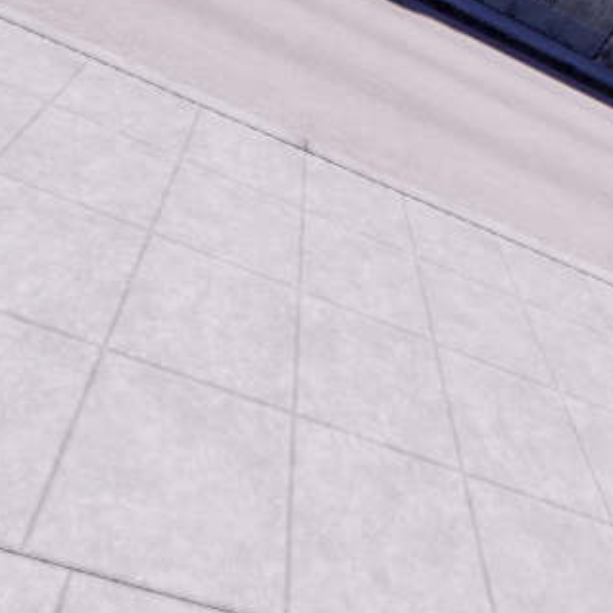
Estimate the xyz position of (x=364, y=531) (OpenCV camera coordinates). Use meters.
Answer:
(0.31, 1.24, 3.62)

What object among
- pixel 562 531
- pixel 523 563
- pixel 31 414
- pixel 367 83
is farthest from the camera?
pixel 367 83

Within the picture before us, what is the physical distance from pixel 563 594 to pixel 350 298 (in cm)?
245

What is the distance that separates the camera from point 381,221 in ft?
21.1

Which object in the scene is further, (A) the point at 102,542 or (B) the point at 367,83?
(B) the point at 367,83

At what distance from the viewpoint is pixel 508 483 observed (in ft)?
14.6

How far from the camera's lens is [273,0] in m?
11.9

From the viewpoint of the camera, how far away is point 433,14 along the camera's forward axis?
18.8m

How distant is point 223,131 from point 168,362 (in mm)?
3329

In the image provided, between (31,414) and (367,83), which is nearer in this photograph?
(31,414)

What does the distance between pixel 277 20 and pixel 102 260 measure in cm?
862

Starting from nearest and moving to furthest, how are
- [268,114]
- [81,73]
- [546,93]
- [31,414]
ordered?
[31,414] → [81,73] → [268,114] → [546,93]

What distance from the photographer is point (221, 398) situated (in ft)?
12.4

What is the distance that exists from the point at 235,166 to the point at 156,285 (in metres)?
2.10

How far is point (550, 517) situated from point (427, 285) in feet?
7.43

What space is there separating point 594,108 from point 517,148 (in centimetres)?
890

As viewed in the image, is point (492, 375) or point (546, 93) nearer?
point (492, 375)

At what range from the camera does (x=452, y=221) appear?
7236 millimetres

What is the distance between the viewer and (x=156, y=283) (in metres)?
4.23

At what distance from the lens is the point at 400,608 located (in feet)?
11.1

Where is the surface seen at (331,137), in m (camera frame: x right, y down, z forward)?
(0.33, -2.31, 8.16)

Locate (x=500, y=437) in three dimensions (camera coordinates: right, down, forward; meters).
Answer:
(1.43, 0.94, 4.79)

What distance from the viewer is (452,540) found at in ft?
12.7
